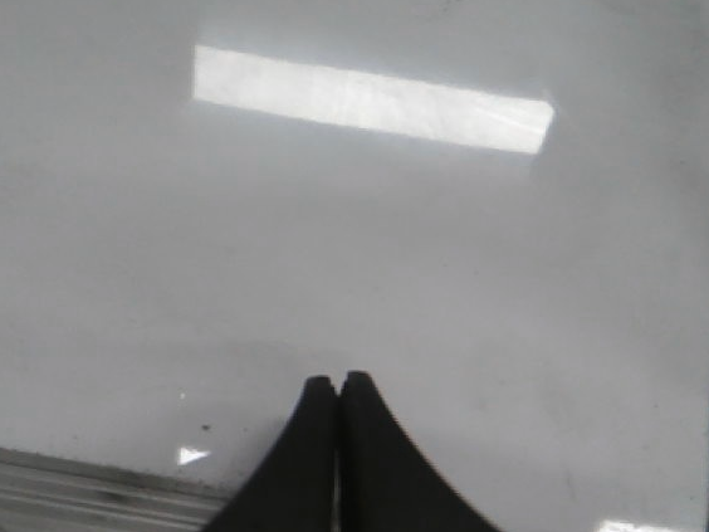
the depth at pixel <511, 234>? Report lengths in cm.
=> 17.6 cm
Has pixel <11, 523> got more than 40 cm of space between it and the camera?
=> no
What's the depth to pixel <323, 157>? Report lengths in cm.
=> 18.2 cm
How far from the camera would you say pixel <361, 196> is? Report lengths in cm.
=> 17.8 cm
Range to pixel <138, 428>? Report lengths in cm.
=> 16.8 cm
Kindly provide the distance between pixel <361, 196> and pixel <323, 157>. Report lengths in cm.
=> 1.7 cm
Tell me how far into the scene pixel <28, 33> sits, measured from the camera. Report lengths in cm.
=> 18.5 cm
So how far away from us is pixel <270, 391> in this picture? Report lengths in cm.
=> 17.3 cm
